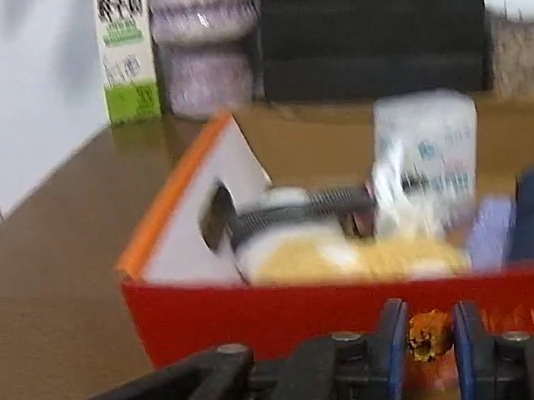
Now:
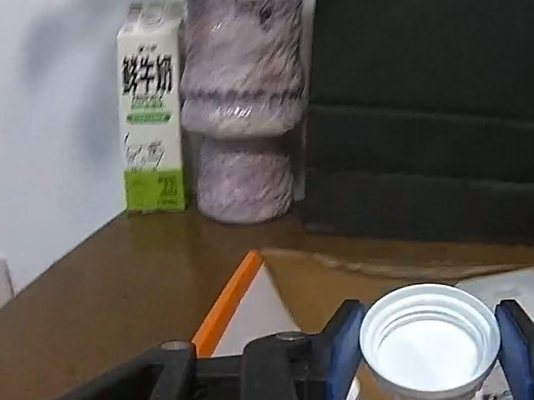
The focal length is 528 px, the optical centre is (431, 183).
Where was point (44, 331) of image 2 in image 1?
[55, 214]
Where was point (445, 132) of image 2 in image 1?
[378, 18]
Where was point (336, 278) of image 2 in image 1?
[294, 126]
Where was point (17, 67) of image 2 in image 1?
out of view
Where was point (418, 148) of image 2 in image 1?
[356, 33]
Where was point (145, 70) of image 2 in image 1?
out of view
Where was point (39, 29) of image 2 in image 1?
out of view
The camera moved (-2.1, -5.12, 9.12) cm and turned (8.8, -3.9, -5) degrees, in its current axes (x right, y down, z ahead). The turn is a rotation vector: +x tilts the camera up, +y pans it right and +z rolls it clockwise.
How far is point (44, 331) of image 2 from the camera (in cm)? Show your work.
In image 1: (55, 214)
Lens distortion: too large to triangulate
Depth ~ 30.4 cm
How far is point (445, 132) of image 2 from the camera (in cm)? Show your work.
In image 1: (378, 18)
Lens distortion: too large to triangulate
Depth ~ 51.5 cm
